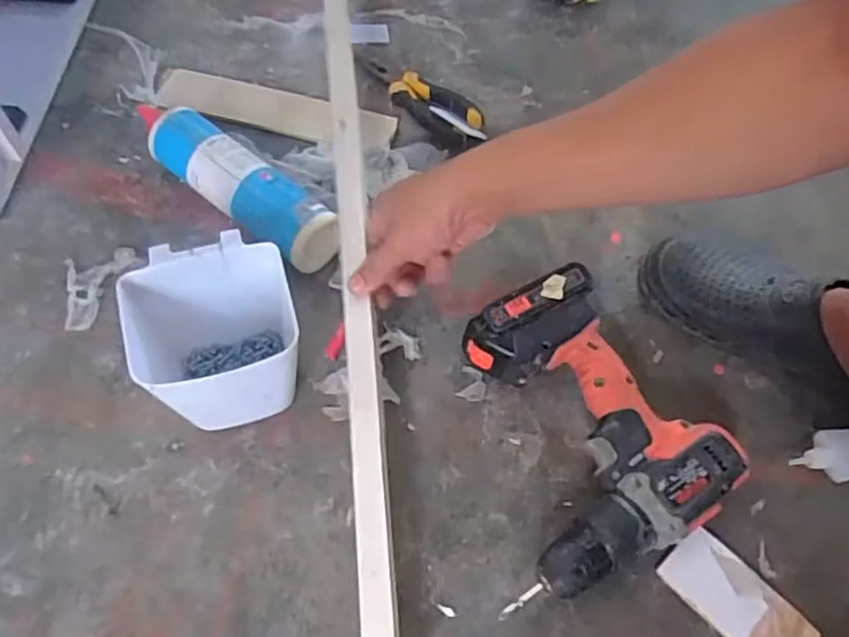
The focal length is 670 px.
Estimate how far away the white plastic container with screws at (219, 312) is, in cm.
52.9
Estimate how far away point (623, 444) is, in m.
0.499
